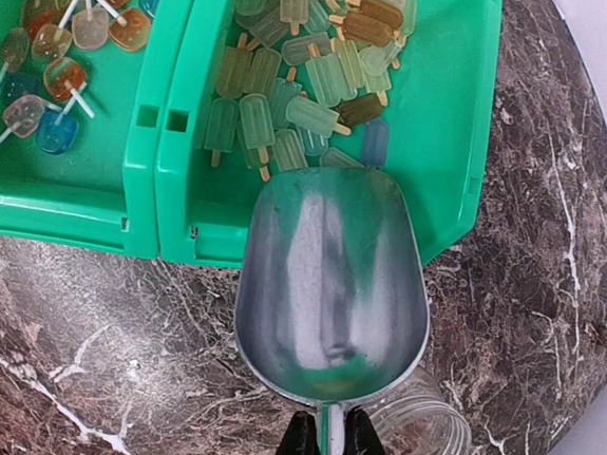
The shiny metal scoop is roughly 5.9 cm across.
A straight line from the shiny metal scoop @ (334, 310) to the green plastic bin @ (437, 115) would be 10.6 cm long.
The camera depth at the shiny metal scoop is 11.4 cm.
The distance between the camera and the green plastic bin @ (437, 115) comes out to 15.9 cm.
